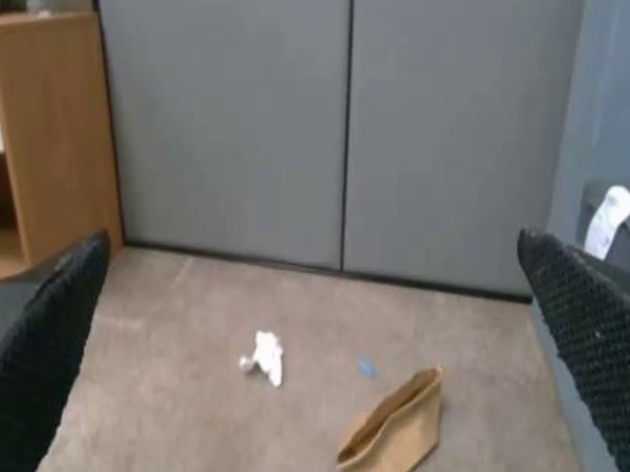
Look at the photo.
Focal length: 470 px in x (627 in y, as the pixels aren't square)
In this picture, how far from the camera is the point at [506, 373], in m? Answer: It's 0.889 metres away.
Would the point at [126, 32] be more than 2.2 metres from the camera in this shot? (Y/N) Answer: N
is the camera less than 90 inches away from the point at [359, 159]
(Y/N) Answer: Y
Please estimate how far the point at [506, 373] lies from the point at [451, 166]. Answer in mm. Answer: That's roughly 322 millimetres.
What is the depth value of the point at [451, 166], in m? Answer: Approximately 0.993 metres.
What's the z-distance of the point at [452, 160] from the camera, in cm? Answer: I'd say 98.7 centimetres.
